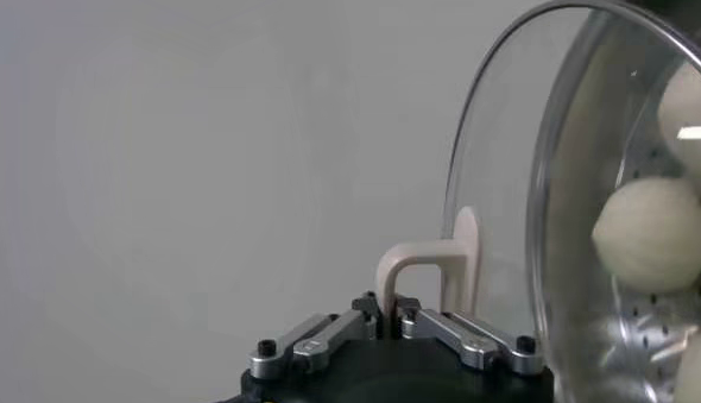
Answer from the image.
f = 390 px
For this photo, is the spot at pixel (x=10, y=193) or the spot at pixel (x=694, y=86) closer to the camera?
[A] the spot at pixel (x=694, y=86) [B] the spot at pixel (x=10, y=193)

A

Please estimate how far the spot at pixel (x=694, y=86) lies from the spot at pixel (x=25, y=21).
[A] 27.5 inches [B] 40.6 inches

A

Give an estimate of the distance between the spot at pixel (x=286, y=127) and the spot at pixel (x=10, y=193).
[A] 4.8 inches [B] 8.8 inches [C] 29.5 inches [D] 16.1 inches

D

